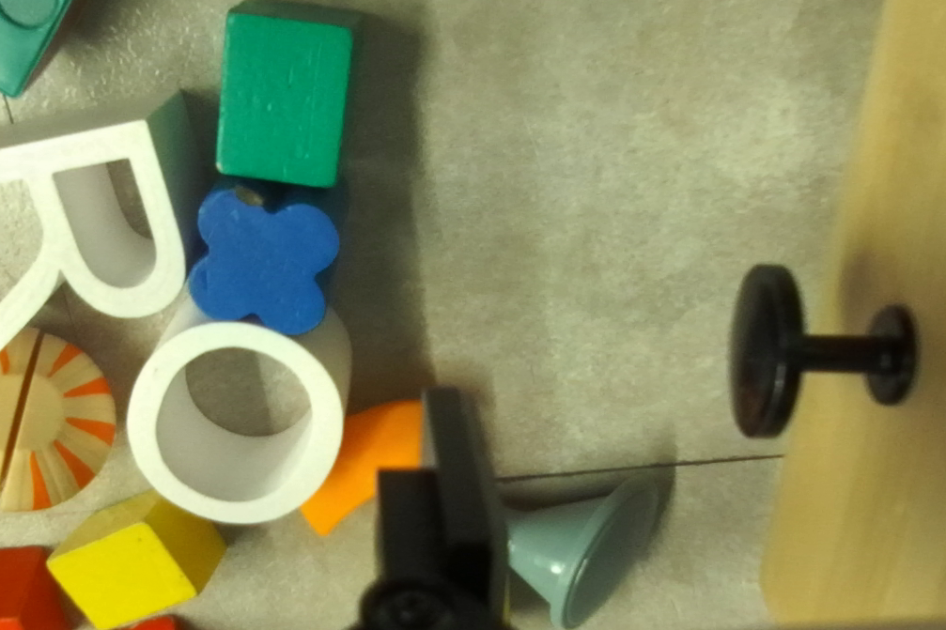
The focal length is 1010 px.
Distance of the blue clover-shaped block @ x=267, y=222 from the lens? ~0.257 meters.
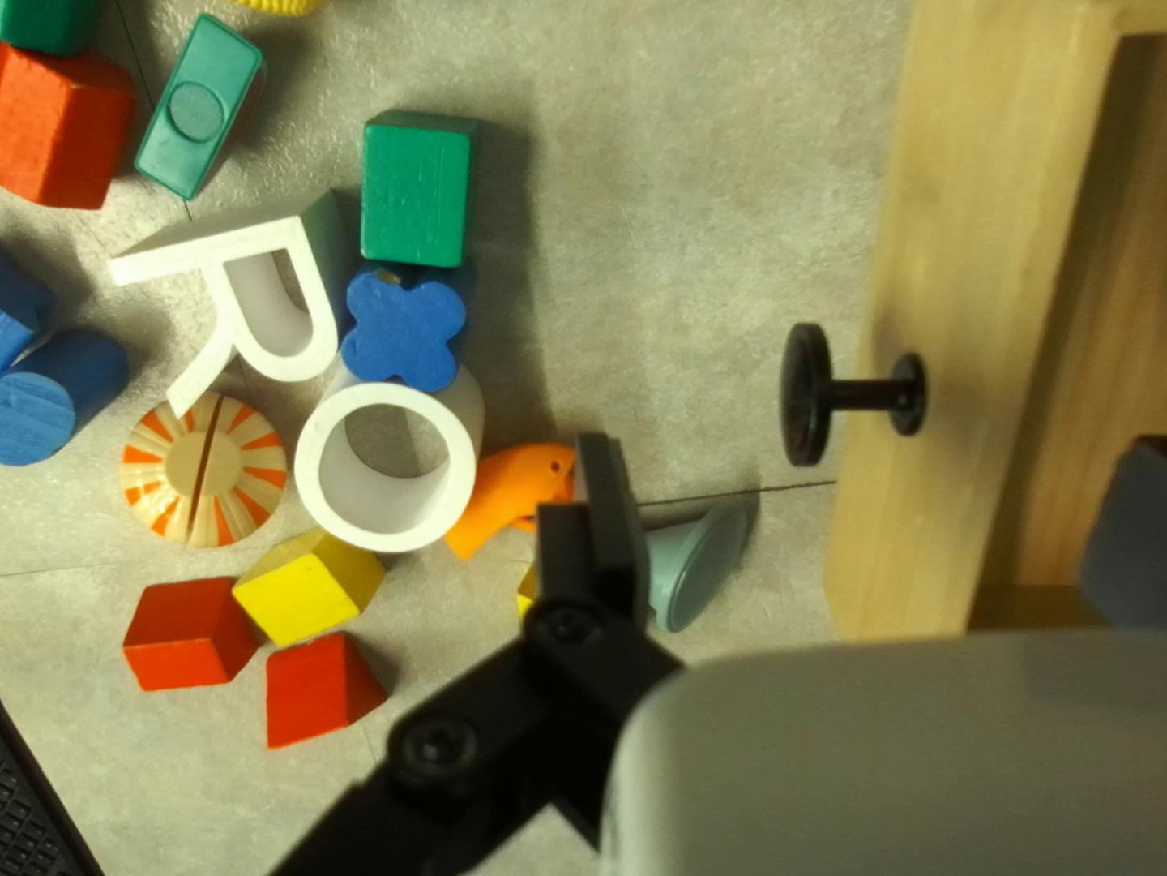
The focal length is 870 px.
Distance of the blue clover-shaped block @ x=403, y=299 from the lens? ~0.265 meters.
